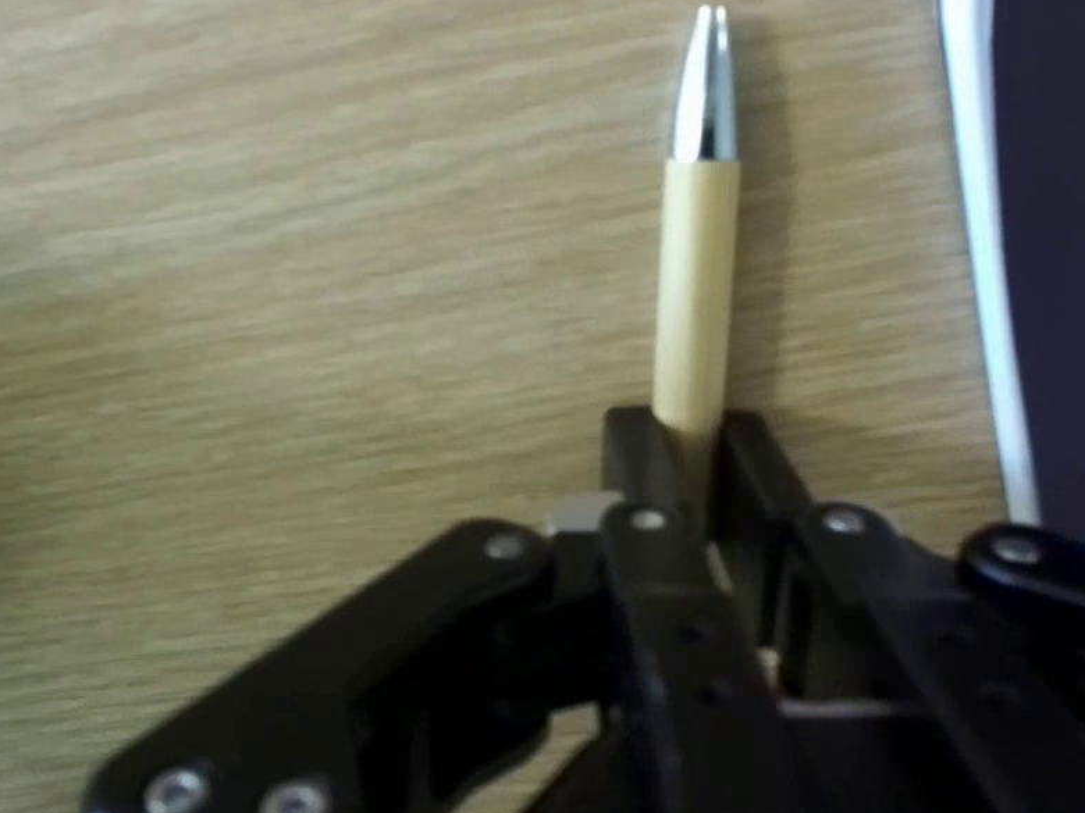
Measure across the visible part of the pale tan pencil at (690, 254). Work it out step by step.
Physical size ~ 1.1 cm
Edge pixels: (658, 252), (735, 257)
Apparent size = sqrt((735 - 658)**2 + (257 - 252)**2) = 77 px
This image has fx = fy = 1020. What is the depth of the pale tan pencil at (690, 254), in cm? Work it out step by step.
Depth = focal length * physical size / apparent size = 1020 * 1.1 / 77 = 14.6 cm
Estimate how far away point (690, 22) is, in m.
0.15
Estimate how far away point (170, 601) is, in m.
0.18
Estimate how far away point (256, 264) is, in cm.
16.2
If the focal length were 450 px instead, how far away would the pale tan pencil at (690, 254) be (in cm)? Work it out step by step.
Depth = focal length * physical size / apparent size = 450 * 1.1 / 77 = 6.4 cm
